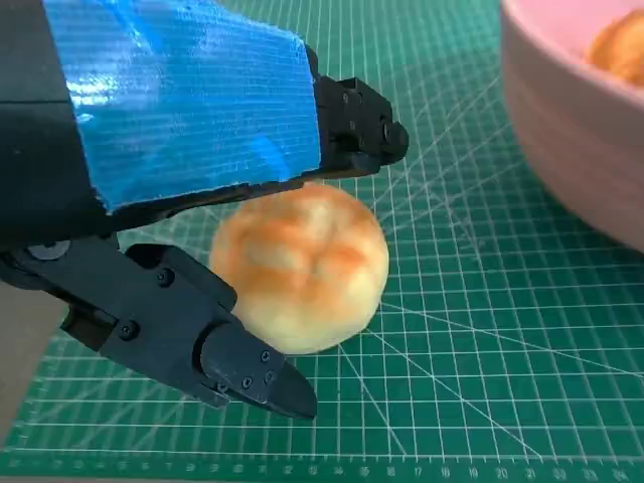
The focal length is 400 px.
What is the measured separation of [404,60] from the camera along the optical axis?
29.7 centimetres

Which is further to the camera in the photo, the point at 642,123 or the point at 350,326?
the point at 350,326

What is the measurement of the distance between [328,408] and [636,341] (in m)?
0.126

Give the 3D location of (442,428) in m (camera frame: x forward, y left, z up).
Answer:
(0.148, -0.046, -0.069)

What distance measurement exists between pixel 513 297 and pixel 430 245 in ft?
0.148

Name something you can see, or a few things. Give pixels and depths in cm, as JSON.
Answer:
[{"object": "round golden bun", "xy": [300, 264], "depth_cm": 14.2}]

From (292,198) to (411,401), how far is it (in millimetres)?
93

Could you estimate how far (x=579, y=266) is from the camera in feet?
0.588

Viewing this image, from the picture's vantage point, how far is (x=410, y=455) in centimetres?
14.4

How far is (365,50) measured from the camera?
311 mm

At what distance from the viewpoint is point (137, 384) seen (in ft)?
0.572

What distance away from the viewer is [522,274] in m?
0.181

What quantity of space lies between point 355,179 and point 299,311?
0.374 ft

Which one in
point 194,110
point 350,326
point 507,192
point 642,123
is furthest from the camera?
point 507,192

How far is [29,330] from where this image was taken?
0.198 meters

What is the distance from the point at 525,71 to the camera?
0.127 m

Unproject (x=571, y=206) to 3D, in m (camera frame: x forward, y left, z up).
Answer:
(0.153, -0.098, 0.015)

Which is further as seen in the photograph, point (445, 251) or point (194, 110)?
point (445, 251)
